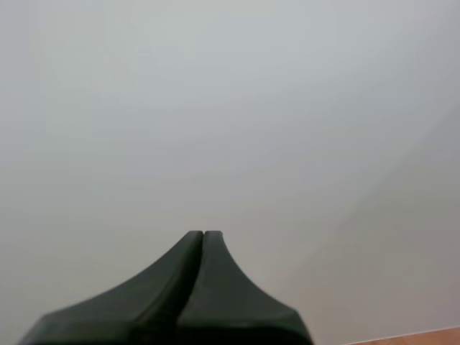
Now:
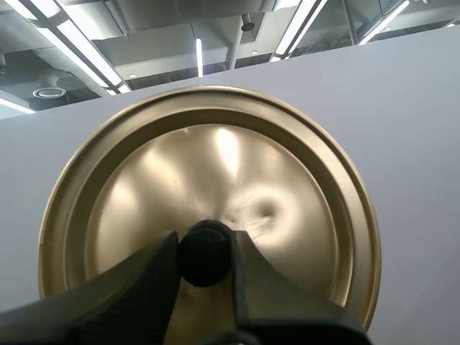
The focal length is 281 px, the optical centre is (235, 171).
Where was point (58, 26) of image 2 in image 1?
out of view
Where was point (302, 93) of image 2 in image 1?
out of view
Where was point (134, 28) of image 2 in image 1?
out of view
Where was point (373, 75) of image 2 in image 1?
out of view
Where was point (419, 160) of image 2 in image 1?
out of view
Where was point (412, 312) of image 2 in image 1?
[418, 144]
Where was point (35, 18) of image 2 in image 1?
out of view
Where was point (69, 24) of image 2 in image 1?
out of view
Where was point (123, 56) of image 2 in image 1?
out of view
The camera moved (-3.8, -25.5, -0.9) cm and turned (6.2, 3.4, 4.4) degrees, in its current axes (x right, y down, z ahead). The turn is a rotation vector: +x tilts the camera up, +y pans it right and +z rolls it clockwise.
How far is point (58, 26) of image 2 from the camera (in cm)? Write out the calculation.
In image 1: out of view, so can't triangulate
Depth ≈ 190.0 cm
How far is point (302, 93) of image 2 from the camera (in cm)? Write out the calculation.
In image 1: out of view, so can't triangulate
Depth ≈ 43.8 cm
